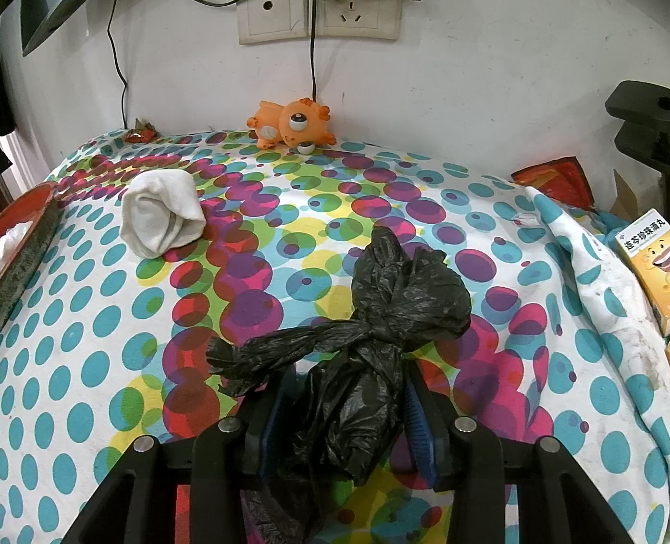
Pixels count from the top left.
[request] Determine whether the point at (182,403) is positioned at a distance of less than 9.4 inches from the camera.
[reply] yes
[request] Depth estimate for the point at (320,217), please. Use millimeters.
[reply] roughly 203 millimeters
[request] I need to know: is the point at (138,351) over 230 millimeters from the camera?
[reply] no
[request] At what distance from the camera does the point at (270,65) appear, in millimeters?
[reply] roughly 259 millimeters
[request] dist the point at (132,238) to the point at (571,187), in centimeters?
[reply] roughly 36.9 centimeters
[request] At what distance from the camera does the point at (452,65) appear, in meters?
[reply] roughly 0.201 meters
